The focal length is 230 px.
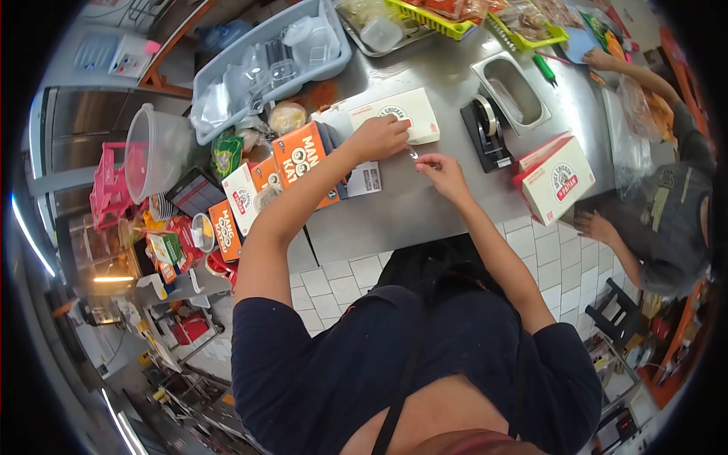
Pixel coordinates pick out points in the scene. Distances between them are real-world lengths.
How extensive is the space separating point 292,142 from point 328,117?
5.93 inches

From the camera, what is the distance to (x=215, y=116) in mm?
529

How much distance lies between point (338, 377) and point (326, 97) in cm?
58.6

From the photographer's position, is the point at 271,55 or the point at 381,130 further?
the point at 271,55

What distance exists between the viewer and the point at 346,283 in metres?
1.488

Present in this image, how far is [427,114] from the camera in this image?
0.440 metres

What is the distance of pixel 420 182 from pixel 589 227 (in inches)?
21.13

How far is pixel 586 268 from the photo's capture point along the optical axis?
1.164 m

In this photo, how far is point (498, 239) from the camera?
346 mm

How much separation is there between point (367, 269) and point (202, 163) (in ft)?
3.409

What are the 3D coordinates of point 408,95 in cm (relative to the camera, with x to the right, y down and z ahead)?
(8.2, -27.3, 44.6)

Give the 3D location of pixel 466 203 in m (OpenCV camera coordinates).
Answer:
(0.163, -0.033, 0.373)

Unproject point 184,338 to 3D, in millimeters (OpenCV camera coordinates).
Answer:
(-2068, 1289, 1736)

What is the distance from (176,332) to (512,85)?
11.379ft

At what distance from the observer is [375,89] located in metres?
0.508

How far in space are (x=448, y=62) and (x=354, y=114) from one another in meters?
0.326

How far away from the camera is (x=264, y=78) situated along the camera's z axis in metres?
0.473

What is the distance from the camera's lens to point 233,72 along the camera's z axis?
52.5 cm

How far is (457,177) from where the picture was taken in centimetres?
38.5

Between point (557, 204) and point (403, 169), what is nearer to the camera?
point (557, 204)
